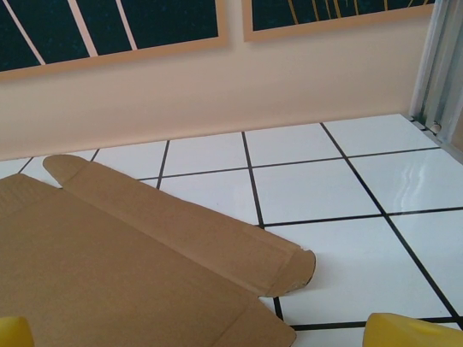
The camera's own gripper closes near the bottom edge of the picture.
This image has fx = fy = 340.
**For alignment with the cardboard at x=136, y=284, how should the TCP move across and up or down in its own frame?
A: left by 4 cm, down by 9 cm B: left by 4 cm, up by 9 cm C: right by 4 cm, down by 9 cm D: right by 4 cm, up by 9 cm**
A

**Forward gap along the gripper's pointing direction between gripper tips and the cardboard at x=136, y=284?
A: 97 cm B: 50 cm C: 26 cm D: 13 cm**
D

